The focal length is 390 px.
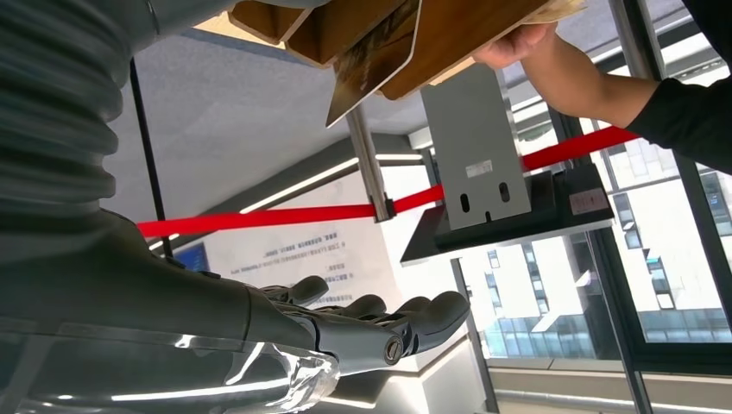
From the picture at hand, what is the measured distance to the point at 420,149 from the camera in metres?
3.771

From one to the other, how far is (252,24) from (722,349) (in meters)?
3.383

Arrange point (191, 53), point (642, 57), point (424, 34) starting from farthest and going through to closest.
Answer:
point (191, 53)
point (642, 57)
point (424, 34)

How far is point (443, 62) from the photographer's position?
0.169 m

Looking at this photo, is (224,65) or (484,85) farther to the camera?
(224,65)

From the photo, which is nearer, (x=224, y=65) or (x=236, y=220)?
(x=236, y=220)

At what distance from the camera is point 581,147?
917mm

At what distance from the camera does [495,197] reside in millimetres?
916

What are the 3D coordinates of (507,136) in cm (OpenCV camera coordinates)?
(33.9, -17.1, 90.9)

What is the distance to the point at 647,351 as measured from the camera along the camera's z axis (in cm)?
270.4

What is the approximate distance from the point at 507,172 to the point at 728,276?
2545 millimetres

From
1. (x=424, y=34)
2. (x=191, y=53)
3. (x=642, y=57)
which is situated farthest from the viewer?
(x=191, y=53)

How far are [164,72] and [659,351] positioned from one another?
11.454 ft

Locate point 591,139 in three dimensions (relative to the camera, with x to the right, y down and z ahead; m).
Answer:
(0.535, -0.164, 0.901)

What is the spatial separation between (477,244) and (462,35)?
80.7 cm

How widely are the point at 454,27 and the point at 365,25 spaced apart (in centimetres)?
3.8

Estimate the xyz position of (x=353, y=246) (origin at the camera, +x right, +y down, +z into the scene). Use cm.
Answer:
(-10.2, 32.9, 333.1)

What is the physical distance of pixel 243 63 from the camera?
5.849 ft

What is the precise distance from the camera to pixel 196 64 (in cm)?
171.4

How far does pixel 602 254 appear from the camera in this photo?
2.899 m

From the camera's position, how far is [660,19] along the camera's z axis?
2.416m

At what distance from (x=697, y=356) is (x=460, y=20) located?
3334 mm

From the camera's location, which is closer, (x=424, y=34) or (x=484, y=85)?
(x=424, y=34)
